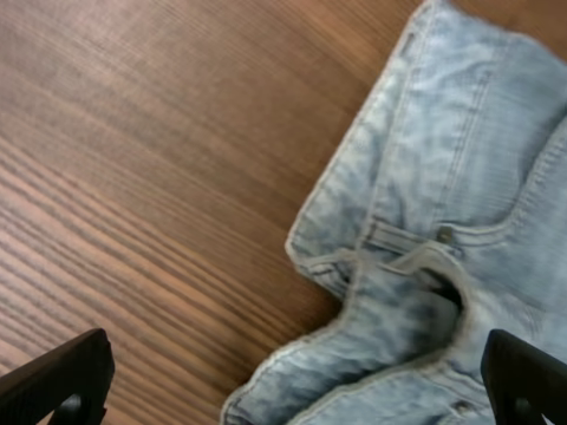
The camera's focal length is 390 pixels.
jaw tip to the jeans @ (487, 222) distance (centimeters) = 15.6
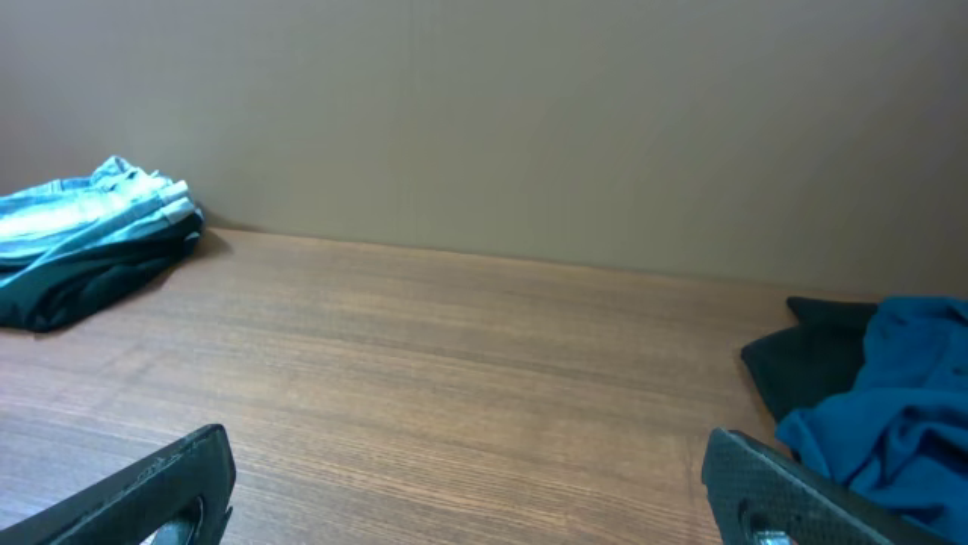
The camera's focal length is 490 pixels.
jaw tip to the blue garment @ (882, 438) distance (centimeters) = 29.6
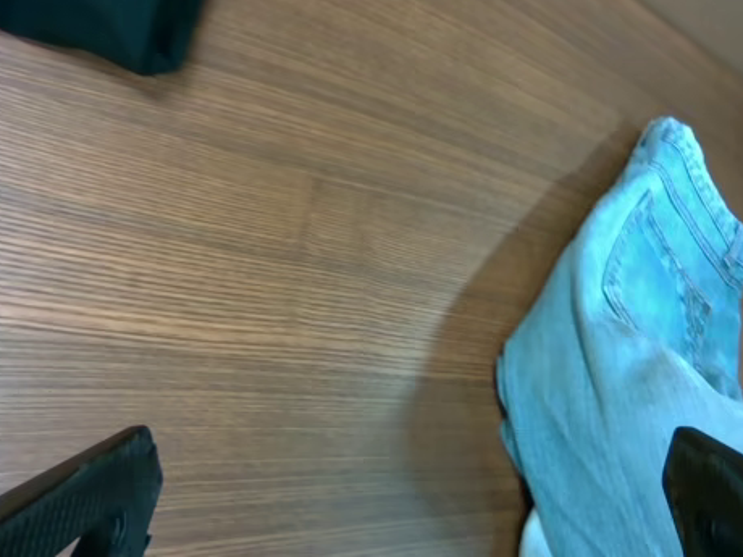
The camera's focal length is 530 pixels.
jaw tip to the dark garment @ (121, 16) distance (centimeters) = 21.7
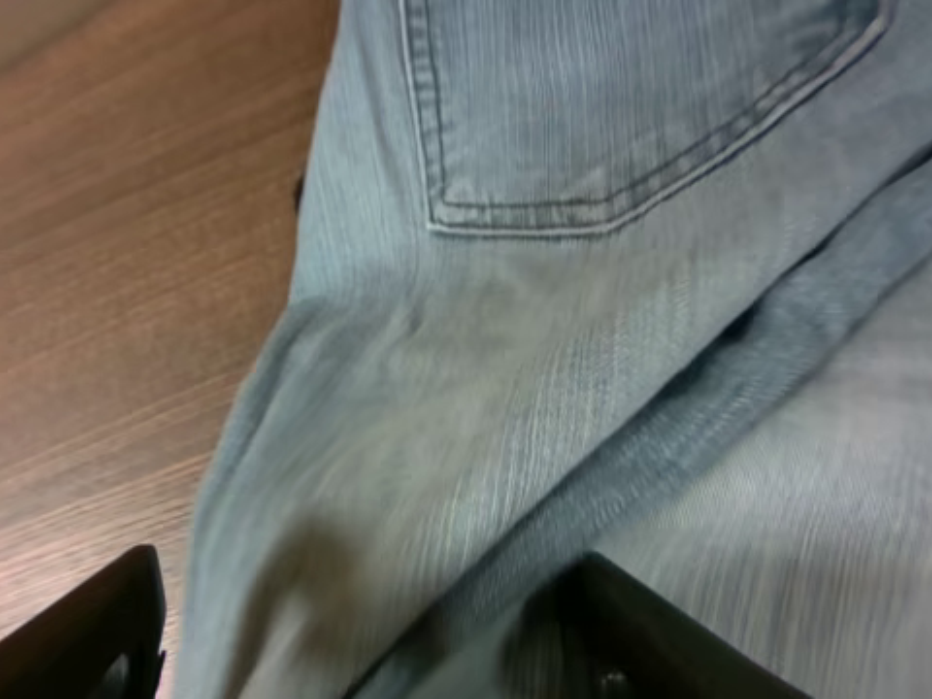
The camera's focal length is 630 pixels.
jaw tip to the stitched pocket @ (589, 99) distance (centimeters) = 16.2
